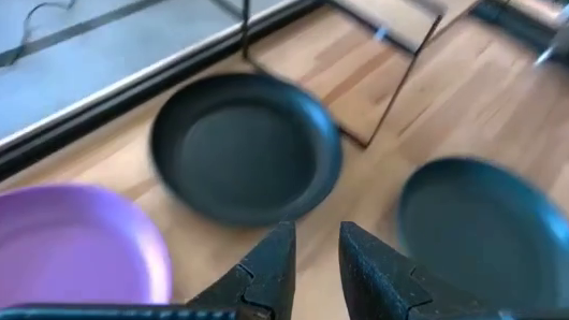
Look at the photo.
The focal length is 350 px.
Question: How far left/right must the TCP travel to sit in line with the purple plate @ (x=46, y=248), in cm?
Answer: left 21.7 cm

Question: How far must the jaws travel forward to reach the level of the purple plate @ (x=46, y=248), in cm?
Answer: 15.7 cm

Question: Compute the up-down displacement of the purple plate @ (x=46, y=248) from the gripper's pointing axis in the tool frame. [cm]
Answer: down 10.2 cm

